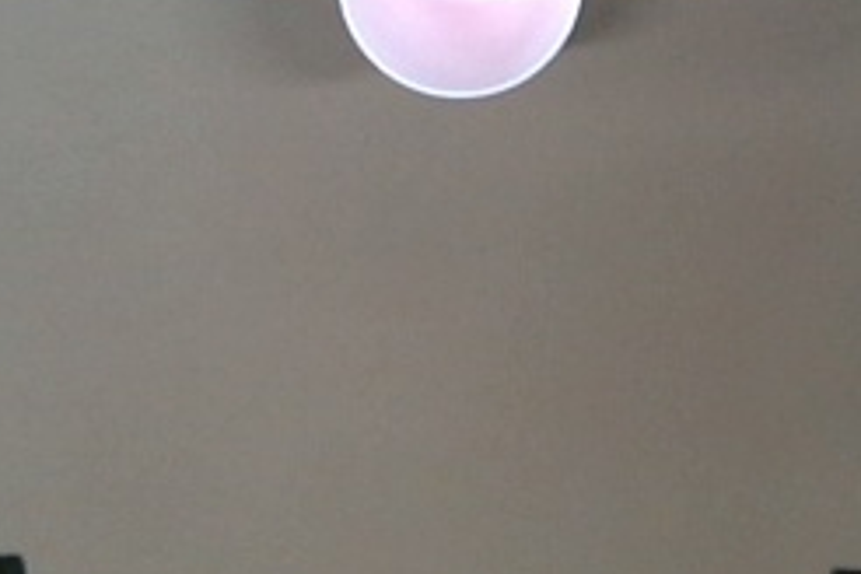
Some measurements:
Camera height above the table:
50.2cm
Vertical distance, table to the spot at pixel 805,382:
0.0cm
